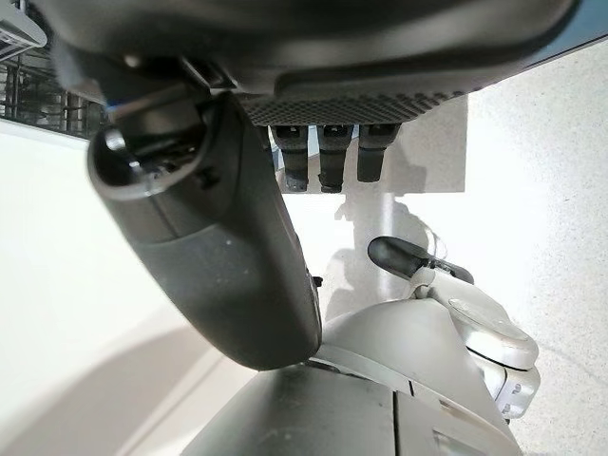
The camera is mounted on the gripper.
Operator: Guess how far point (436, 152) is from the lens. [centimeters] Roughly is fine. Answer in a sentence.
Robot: Point (436, 152) lies at roughly 64 cm from the camera.
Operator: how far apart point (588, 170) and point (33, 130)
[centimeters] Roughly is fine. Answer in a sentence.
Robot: Going straight from point (588, 170) to point (33, 130) covers 85 cm.
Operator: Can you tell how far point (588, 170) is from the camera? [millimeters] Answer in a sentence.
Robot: Point (588, 170) sits 539 mm from the camera.
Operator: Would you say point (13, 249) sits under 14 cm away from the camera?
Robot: No
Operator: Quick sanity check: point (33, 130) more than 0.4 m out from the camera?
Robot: No
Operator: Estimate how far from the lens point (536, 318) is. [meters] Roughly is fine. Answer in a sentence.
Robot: The distance from the camera to point (536, 318) is 0.58 m.
